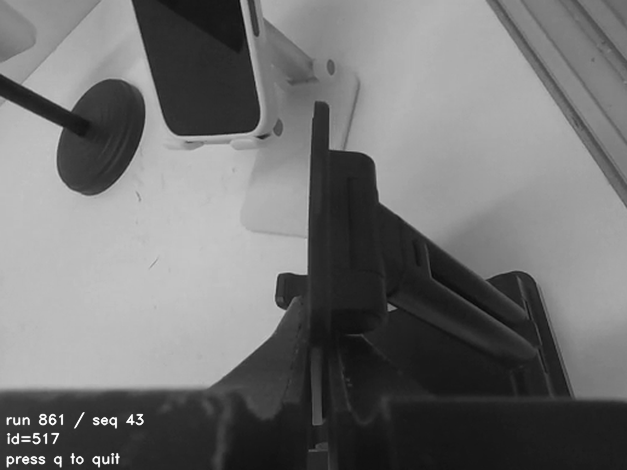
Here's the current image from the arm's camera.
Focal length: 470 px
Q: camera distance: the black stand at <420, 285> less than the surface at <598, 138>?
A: Yes
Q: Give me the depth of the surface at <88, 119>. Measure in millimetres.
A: 445 mm
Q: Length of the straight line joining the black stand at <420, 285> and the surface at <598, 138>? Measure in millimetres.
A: 161 mm
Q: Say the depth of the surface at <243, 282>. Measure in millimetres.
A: 309 mm
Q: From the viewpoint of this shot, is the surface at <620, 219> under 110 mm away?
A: No
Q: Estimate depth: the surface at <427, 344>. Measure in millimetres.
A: 219 mm
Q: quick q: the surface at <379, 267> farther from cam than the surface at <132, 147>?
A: No
